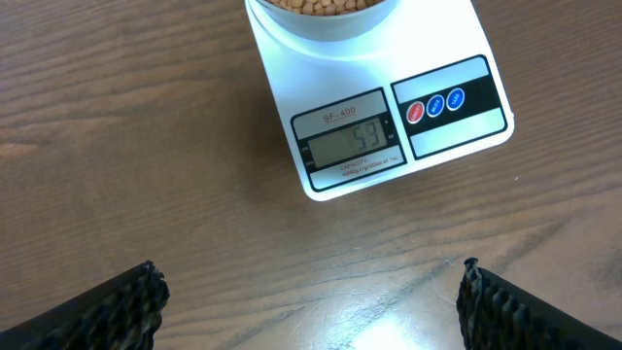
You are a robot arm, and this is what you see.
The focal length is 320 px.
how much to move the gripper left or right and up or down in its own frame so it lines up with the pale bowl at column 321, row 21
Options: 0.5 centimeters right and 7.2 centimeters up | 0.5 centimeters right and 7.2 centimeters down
0.5 centimeters right and 7.2 centimeters up

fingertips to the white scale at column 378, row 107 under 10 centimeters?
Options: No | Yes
No

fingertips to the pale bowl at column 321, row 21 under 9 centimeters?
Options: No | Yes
No

